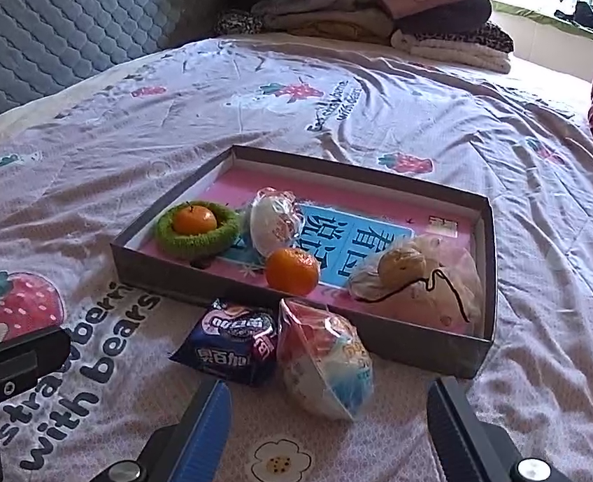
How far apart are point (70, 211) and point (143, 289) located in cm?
16.0

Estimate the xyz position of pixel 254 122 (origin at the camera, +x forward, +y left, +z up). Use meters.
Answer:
(0.622, 0.064, 0.176)

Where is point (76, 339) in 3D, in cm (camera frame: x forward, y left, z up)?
(27.5, 16.0, -6.7)

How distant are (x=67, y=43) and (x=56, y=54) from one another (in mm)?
41

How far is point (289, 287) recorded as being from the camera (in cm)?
31.1

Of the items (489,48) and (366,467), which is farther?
(489,48)

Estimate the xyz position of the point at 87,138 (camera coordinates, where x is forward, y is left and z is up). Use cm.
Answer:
(56.6, 30.7, 15.3)

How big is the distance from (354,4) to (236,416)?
1.373 meters

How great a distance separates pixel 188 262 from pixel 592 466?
344 millimetres

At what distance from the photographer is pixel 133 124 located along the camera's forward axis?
611 mm

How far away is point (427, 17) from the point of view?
112.9 centimetres

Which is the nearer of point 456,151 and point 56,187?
point 56,187

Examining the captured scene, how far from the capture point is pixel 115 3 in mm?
927

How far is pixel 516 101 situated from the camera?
81.4 cm

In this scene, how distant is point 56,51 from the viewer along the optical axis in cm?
79.4

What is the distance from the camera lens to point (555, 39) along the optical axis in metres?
2.225

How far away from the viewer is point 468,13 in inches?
43.14

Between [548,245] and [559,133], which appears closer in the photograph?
[548,245]

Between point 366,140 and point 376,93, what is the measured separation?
0.215 meters

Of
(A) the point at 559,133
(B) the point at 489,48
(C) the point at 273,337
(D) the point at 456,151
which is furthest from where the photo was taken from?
(B) the point at 489,48

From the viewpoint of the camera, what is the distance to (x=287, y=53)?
3.215 feet

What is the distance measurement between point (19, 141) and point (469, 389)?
0.660 metres

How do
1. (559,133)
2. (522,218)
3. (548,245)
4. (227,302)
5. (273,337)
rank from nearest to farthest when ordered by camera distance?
(273,337)
(227,302)
(548,245)
(522,218)
(559,133)
